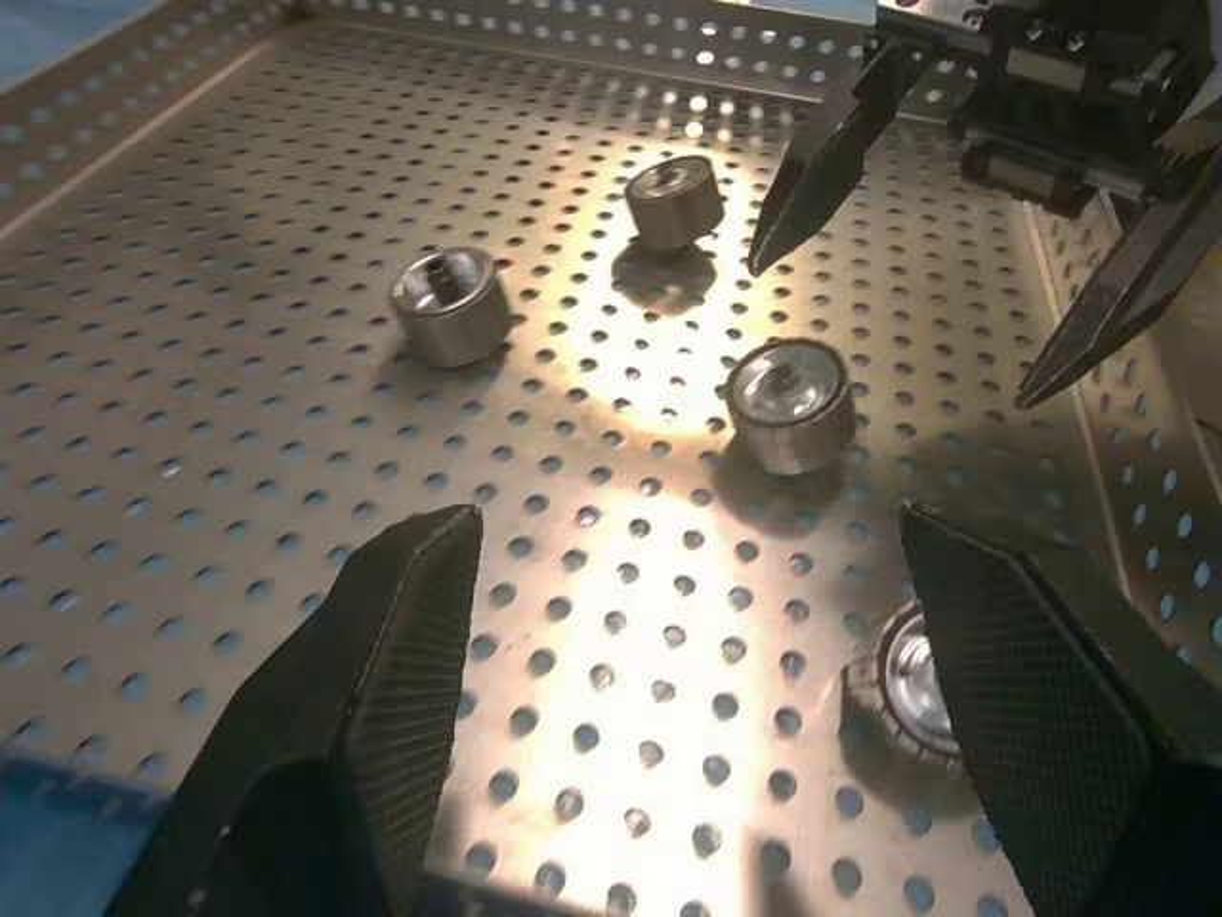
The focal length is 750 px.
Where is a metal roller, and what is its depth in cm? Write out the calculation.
Position in the image: (787, 390)
Edge pixels: (777, 340), (804, 471)
Size in the image = √((804 - 777)² + (471 - 340)²) = 134 px
Actual size ≈ 4.1 cm
Distance = focal length · actual size / size in the image = 750 · 4.1 / 134 = 22.9 cm
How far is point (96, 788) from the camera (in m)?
0.16
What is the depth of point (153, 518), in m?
0.21
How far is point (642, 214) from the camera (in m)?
0.28
